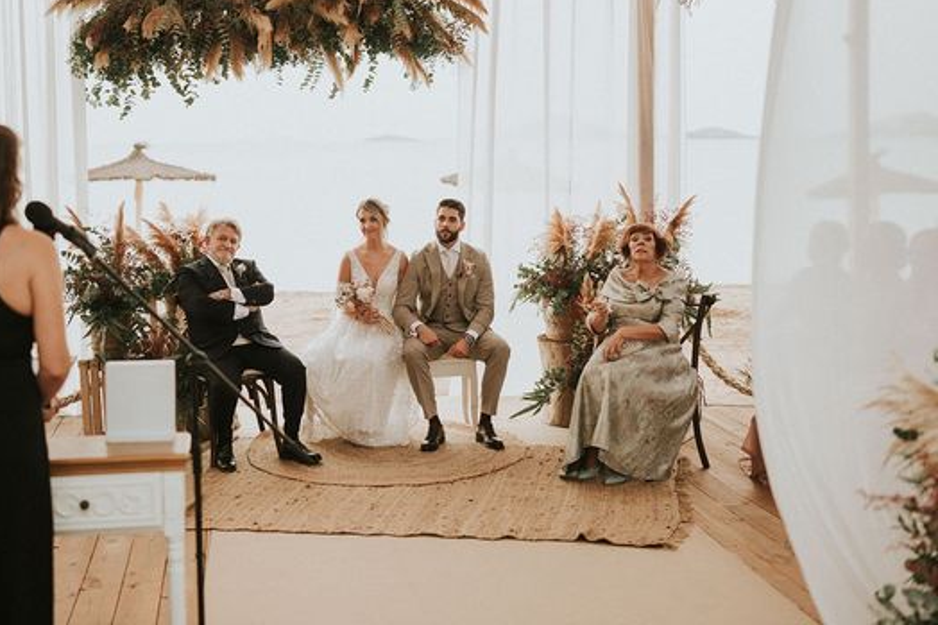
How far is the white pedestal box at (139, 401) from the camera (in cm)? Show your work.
Edges: (140, 359), (139, 443)
Physical size ≈ 23.9 cm
Size in the image = √((140 - 139)² + (443 - 359)²) = 84 px
Focal length ≈ 1190 px
Depth = focal length · physical size / size in the image = 1190 · 23.9 / 84 = 338.6 cm
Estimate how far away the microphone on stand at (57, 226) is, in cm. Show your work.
Edges: (25, 205), (94, 255)
Physical size ≈ 18.8 cm
Size in the image = √((94 - 25)² + (255 - 205)²) = 85 px
Depth = focal length · physical size / size in the image = 1190 · 18.8 / 85 = 263.2 cm
